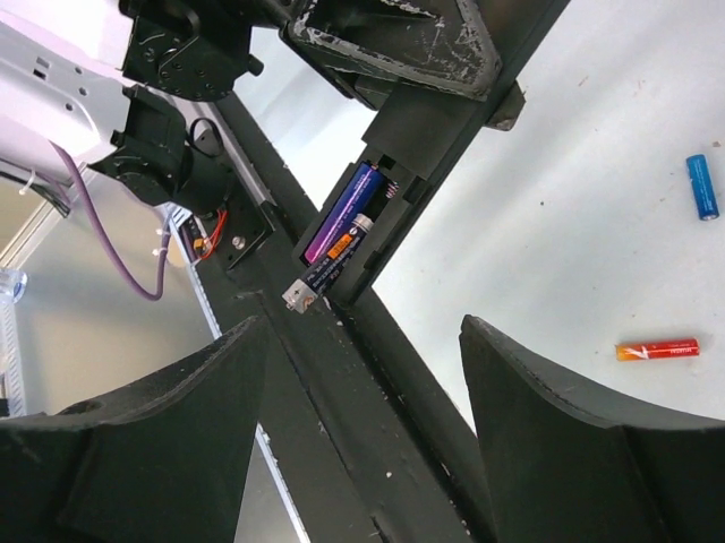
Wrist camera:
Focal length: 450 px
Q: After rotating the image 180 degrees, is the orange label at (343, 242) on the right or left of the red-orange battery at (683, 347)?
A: right
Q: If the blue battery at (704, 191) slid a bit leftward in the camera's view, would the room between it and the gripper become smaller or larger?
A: smaller
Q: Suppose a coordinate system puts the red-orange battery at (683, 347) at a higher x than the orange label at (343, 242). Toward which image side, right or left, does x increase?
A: right
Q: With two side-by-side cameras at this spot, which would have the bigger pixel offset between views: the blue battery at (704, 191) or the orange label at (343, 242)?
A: the orange label
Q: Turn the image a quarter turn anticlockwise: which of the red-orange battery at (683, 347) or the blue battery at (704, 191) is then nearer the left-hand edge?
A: the blue battery
